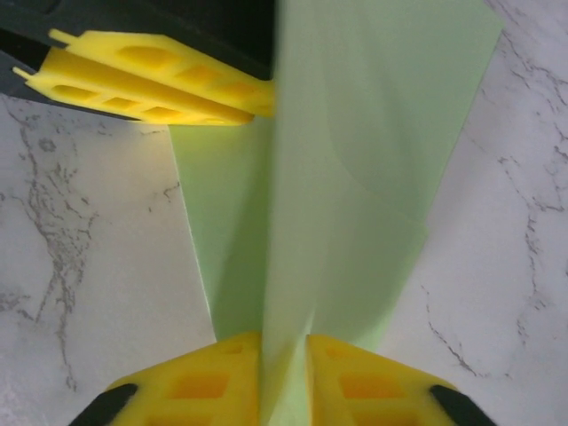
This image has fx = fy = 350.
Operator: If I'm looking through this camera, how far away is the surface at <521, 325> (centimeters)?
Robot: approx. 11 centimeters
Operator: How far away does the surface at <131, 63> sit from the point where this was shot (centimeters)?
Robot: approx. 7 centimeters
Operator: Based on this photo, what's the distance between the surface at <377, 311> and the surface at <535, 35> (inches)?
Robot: approx. 5 inches
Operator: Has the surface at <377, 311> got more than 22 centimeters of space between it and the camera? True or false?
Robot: false
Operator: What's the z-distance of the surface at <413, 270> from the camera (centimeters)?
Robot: approx. 11 centimeters
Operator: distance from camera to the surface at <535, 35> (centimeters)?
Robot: approx. 15 centimeters
